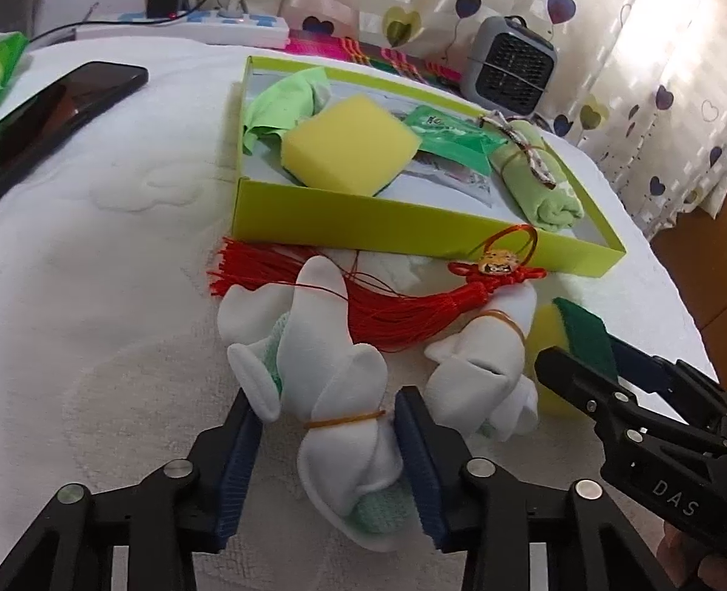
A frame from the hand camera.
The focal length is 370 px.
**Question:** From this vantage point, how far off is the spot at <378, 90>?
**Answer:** about 25.3 centimeters

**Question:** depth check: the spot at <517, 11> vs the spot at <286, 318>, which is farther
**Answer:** the spot at <517, 11>

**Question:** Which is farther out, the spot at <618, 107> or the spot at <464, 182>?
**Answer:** the spot at <618, 107>

